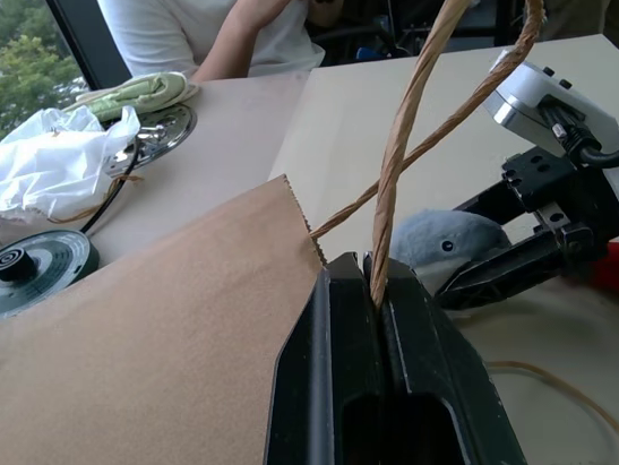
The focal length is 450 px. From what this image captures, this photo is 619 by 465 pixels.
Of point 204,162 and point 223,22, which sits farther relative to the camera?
point 223,22

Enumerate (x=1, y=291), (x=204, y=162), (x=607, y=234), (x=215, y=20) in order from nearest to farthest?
(x=607, y=234)
(x=1, y=291)
(x=204, y=162)
(x=215, y=20)

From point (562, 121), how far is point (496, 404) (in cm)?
16.3

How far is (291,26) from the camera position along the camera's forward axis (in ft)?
2.985

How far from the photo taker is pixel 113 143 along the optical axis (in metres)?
0.486

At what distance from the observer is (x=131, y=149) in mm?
508

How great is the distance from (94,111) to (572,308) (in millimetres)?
609

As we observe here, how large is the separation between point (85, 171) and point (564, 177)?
0.428m

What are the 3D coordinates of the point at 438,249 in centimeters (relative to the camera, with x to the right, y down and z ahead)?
(6.7, 0.9, 22.9)

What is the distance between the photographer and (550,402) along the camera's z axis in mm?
219

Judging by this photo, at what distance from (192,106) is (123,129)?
149 millimetres

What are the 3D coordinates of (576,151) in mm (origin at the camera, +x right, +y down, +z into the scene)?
(110, -34, 179)

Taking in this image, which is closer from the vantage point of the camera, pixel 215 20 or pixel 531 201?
pixel 531 201

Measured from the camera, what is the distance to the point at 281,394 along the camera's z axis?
61 mm

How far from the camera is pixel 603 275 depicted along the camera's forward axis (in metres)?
0.255

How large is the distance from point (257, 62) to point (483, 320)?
749 millimetres

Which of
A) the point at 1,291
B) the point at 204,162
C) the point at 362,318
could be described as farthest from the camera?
the point at 204,162

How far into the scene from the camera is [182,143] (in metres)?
0.546

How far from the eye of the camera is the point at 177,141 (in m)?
0.543

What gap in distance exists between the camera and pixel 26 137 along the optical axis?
22.42 inches

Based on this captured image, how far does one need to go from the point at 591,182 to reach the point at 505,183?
0.056m

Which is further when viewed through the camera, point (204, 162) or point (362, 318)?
point (204, 162)

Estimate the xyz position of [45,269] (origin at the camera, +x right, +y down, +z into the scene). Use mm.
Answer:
(-219, 31, 370)
